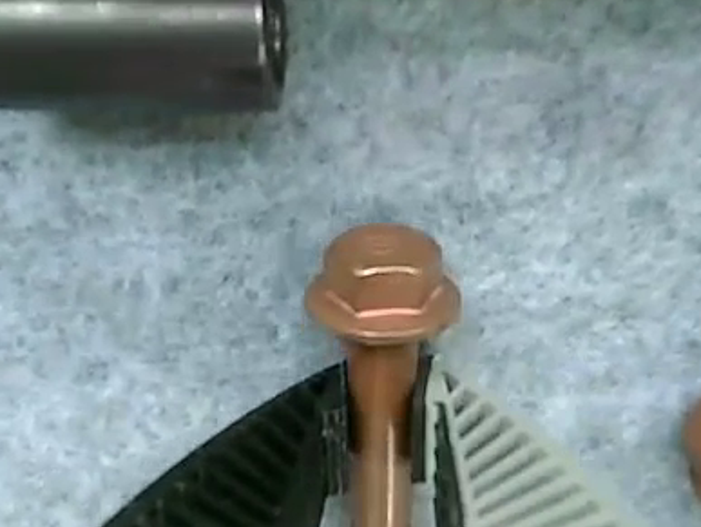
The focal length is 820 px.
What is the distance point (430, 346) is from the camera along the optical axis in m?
0.118

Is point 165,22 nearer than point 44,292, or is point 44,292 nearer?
point 165,22

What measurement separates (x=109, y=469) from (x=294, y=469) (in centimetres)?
3.9

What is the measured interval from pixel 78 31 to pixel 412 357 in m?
0.058

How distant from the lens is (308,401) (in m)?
0.116

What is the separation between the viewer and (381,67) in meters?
0.102

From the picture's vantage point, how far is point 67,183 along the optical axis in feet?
0.359

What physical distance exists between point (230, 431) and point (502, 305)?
0.041 meters

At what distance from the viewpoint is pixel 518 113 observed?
0.104 meters

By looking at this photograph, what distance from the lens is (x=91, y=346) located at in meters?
0.119

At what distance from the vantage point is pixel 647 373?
0.119 meters

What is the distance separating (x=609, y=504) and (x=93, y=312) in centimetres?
7.3

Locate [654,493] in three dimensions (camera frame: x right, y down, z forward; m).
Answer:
(0.048, 0.036, 0.128)

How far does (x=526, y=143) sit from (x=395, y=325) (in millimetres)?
29

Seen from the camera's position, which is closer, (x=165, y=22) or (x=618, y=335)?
(x=165, y=22)

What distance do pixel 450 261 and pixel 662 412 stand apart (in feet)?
0.134

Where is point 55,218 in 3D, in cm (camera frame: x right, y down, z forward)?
(-3.9, -0.6, 11.1)

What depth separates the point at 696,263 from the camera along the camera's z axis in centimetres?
11.2

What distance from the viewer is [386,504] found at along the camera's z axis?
0.121m

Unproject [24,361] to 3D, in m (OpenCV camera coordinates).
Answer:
(-0.047, 0.014, 0.121)
